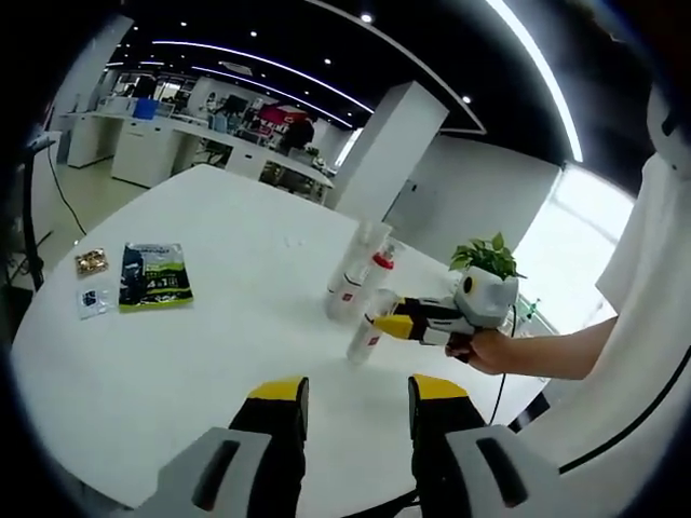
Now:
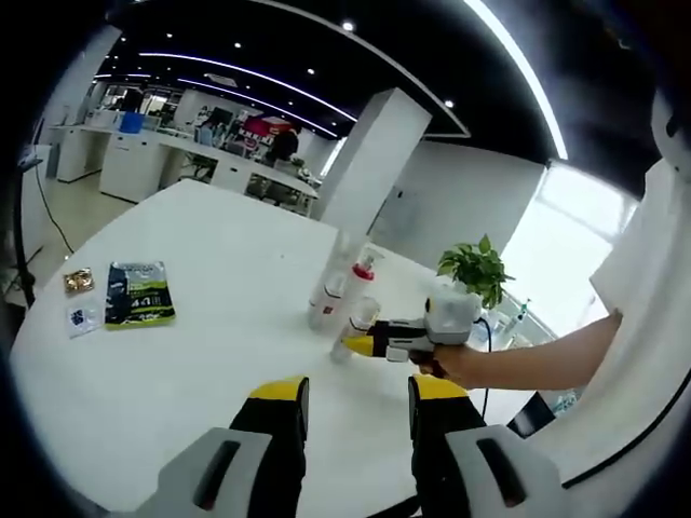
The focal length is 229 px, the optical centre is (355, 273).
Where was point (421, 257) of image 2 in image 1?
[433, 251]
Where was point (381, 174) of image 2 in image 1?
[396, 166]
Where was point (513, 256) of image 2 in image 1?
[525, 255]
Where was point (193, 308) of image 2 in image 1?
[209, 292]
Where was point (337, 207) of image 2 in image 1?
[351, 198]
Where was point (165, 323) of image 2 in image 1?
[182, 305]
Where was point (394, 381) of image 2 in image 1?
[408, 373]
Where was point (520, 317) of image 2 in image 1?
[530, 316]
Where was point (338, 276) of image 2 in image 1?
[359, 264]
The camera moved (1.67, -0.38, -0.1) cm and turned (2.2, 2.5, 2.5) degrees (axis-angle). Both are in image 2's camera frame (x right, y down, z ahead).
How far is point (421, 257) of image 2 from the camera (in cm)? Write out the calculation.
Same point in image 1: (433, 251)
Lens distortion: small
With the camera's turn undone = (433, 251) rotated by (-2.2, -2.5, -2.5) degrees = (421, 257)
Parallax in x = 421 - 421 = 0 px, too small to triangulate
Depth ≈ 314.7 cm
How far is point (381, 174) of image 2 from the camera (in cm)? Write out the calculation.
Same point in image 1: (396, 166)
Lens distortion: too large to triangulate
Depth ≈ 278.2 cm
